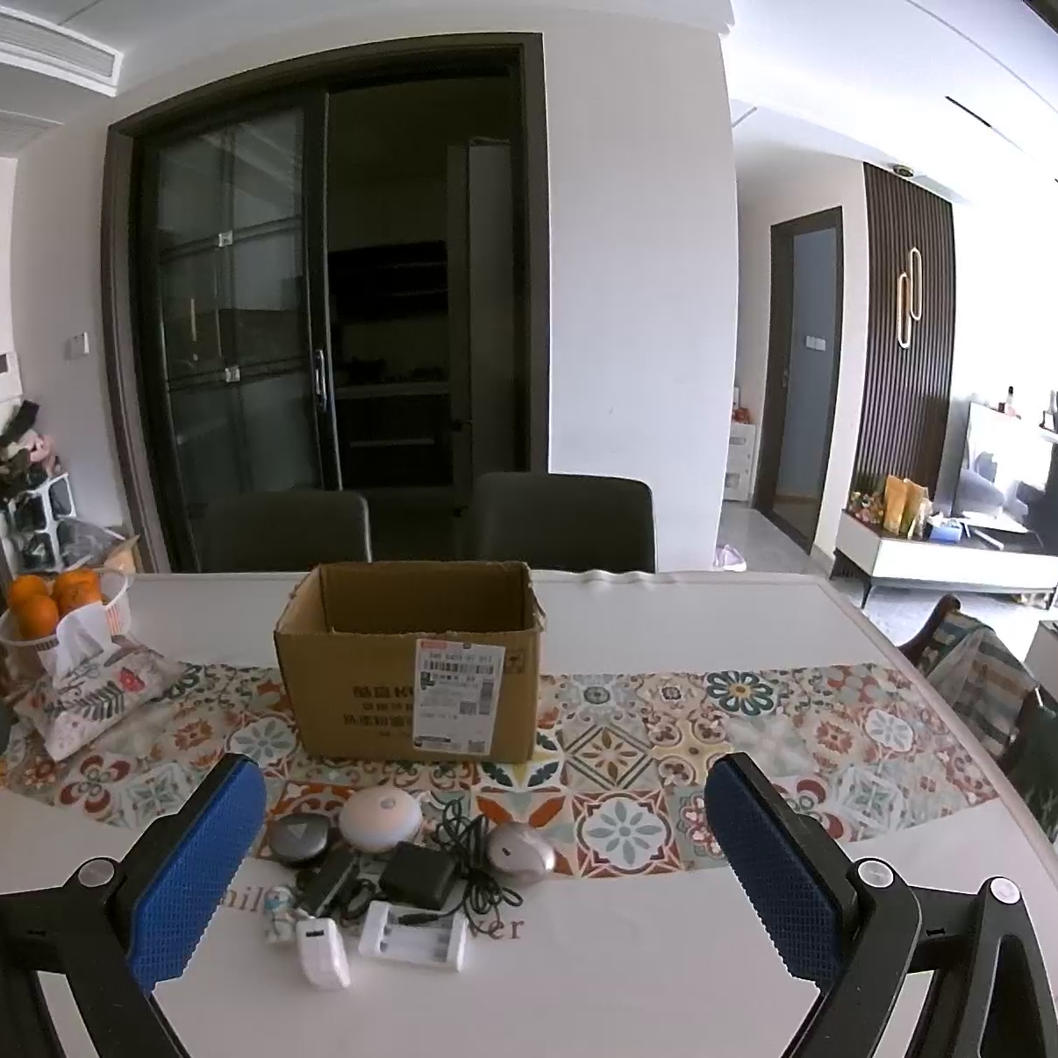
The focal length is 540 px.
**Were the photo printed and hung upside down on a wall, which of the white battery charger or the tissue pouch would be seen nearer the floor?**
the tissue pouch

**From the camera's view, which of left or right makes the statement 'the grey mouse lies to the ___ of the tissue pouch' true?**
right

**Applying a synthetic depth-of-field filter focused right near the lens, which would lose less detail, the tissue pouch or the white battery charger?**
the white battery charger

**Scanning the image column by column from right to left, which do you reach first, the grey mouse or the black round puck?**
the grey mouse

**Imagine wiping the image blank with a sideways stroke beginning at the left border. Does the white plug vanish ahead of the centre point?**
yes

**If this photo were flipped top-to-bottom, which side of the white battery charger would the tissue pouch be on: left or right?**
left

